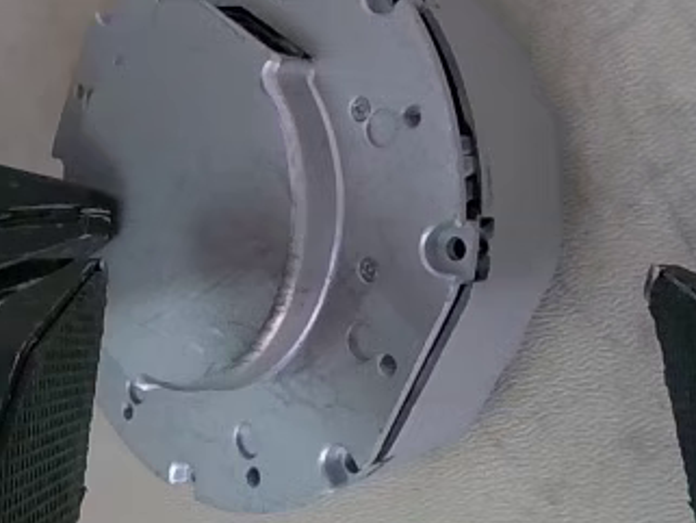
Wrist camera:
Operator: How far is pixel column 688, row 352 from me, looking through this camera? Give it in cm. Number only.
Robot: 9.7
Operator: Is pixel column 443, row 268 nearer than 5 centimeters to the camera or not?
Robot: No
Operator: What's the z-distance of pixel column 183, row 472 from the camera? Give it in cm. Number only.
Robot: 14.1
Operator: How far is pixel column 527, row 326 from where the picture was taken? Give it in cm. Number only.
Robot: 14.8
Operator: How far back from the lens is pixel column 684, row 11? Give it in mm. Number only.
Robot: 129
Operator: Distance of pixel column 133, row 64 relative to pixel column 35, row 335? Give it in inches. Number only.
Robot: 2.7
